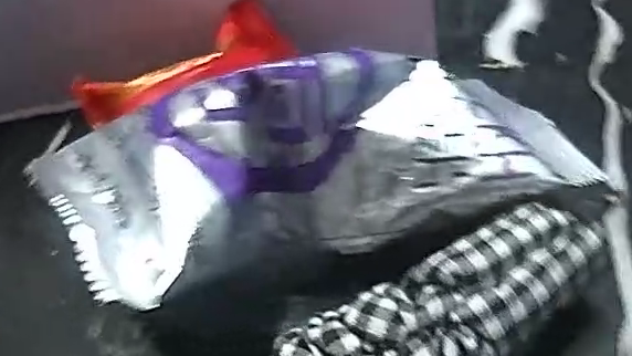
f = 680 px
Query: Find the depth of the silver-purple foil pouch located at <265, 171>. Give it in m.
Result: Its depth is about 0.139 metres.
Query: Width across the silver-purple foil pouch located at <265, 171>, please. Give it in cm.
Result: Best guess: 4.3 centimetres.
